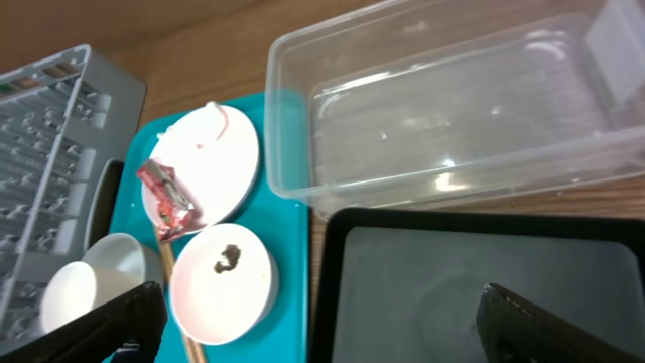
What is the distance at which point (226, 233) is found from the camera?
0.372 m

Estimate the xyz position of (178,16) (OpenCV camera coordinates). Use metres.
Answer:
(-0.253, -0.295, 0.584)

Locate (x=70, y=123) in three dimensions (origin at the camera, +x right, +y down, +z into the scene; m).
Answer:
(-0.347, -0.079, 0.450)

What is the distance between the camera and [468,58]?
0.383 m

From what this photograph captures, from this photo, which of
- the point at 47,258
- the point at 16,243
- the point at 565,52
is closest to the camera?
the point at 565,52

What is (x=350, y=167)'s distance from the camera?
38.2cm

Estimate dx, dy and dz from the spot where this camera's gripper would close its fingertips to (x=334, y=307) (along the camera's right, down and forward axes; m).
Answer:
(0.015, 0.095, 0.241)

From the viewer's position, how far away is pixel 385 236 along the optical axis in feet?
1.133

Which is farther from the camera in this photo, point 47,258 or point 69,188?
point 69,188

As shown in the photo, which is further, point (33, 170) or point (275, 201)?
point (33, 170)

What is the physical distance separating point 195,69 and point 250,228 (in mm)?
319

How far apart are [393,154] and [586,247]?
193 millimetres

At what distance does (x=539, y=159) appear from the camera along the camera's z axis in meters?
0.245

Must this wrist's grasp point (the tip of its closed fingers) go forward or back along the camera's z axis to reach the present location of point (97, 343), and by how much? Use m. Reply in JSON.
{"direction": "back", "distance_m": 0.027}

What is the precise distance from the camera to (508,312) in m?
0.080

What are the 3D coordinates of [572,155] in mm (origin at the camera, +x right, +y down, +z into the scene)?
(190, -18, 242)

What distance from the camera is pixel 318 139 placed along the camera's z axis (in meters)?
0.410

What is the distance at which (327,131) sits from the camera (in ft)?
1.347

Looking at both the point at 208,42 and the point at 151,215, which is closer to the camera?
the point at 151,215

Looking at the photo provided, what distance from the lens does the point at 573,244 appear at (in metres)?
0.285

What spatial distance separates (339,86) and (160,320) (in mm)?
376

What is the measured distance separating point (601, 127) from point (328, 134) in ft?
0.906

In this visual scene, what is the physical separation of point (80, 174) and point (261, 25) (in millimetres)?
357

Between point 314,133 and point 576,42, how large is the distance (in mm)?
299

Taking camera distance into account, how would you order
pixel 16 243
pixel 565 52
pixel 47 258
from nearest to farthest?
pixel 565 52, pixel 47 258, pixel 16 243

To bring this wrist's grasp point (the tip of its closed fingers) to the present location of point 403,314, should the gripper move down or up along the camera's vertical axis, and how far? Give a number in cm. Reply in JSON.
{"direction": "down", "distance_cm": 9.3}

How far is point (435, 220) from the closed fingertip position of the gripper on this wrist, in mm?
243
